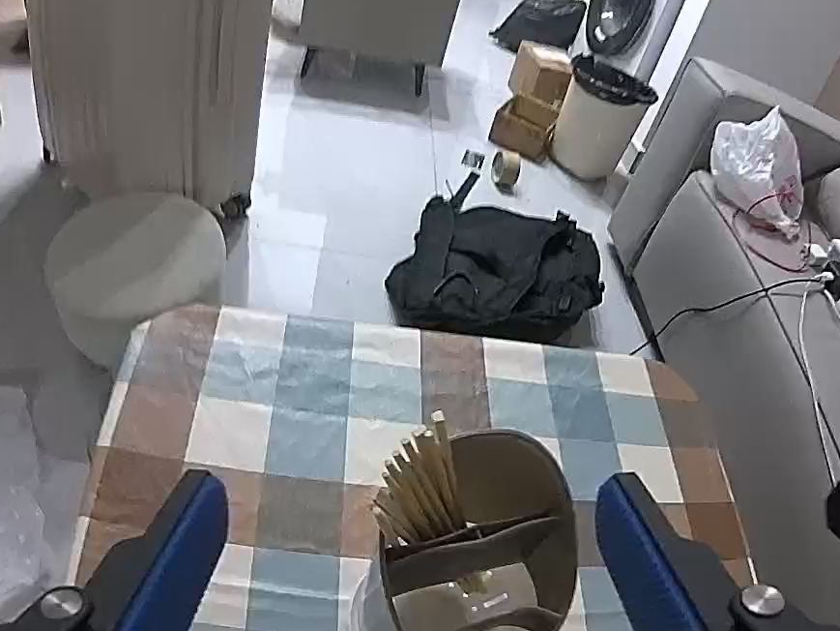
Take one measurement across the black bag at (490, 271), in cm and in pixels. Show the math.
Real size ≈ 34.3 cm
Edge pixels: (416, 238), (583, 314)
Apparent size = √((583 - 416)² + (314 - 238)²) = 183 px
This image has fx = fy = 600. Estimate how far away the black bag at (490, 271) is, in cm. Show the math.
Distance = focal length × real size / apparent size = 600 × 34.3 / 183 = 112.5 cm
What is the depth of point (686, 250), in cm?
101.6
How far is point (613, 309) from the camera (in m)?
1.192
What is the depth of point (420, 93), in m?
1.710
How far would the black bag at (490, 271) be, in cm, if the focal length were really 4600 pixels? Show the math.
Distance = focal length × real size / apparent size = 4600 × 34.3 / 183 = 862.2 cm
